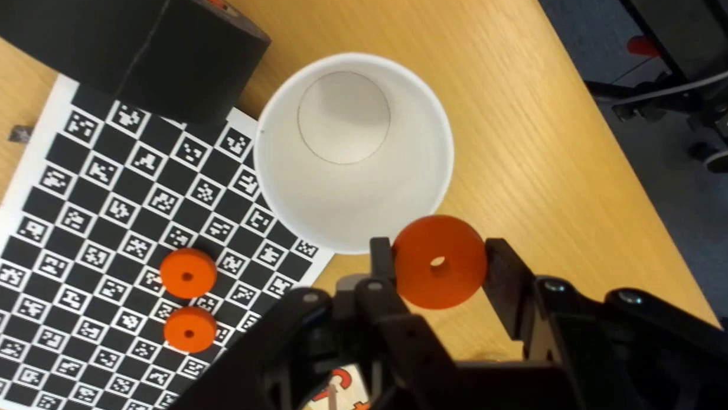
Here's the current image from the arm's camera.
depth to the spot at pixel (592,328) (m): 0.099
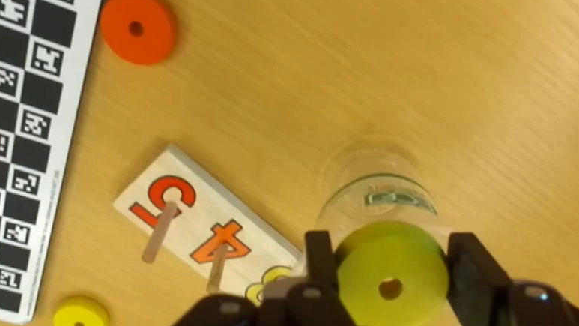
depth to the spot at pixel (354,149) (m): 0.314
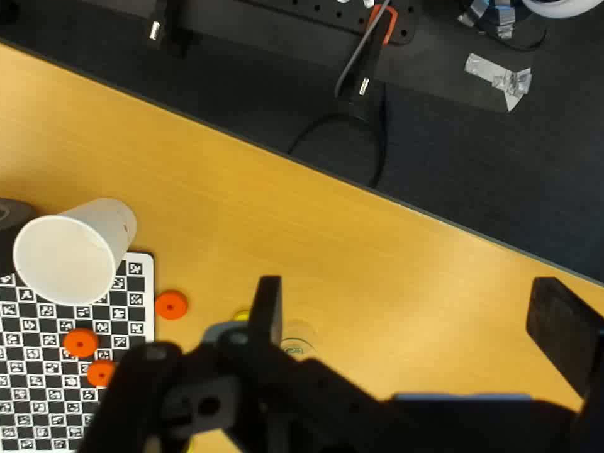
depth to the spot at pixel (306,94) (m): 1.456
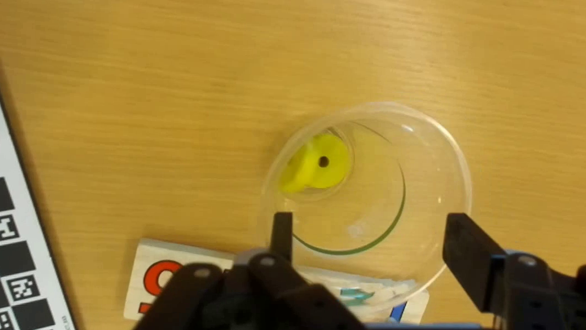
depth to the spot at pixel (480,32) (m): 0.272
